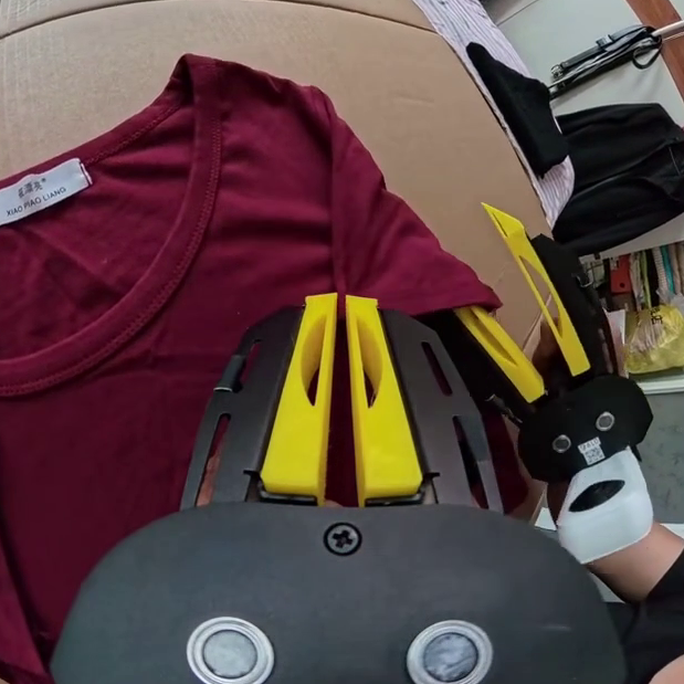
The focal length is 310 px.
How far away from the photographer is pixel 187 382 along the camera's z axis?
0.192 meters

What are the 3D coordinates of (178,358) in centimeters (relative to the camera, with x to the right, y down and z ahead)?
(-10.7, 1.3, 18.9)

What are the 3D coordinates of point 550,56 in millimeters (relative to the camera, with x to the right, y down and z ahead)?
(1436, -1812, 1201)

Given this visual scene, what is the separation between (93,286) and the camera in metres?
0.158

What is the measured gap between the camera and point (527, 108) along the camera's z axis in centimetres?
66.4

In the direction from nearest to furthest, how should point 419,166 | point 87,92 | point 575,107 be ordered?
point 87,92, point 419,166, point 575,107

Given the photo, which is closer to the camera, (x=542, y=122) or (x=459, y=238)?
(x=459, y=238)

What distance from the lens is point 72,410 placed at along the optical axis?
0.148 metres

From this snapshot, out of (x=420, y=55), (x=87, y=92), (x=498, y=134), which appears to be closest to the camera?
(x=87, y=92)

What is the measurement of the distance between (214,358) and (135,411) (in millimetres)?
65

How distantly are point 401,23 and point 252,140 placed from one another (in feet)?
1.691

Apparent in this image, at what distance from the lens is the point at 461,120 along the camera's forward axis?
43.7 centimetres

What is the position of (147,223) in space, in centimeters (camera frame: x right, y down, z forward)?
(-13.5, -7.8, 17.9)

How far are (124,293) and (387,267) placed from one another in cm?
20.7

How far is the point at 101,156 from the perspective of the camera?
155 mm

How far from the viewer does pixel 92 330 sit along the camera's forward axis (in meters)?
0.156

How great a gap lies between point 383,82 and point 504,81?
0.591 meters

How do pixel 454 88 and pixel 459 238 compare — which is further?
pixel 454 88

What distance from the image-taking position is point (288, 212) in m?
0.236

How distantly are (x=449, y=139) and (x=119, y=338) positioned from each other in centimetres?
50.0

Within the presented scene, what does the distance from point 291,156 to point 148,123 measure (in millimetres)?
127

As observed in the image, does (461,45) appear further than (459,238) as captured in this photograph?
Yes

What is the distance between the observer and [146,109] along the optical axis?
0.172 m
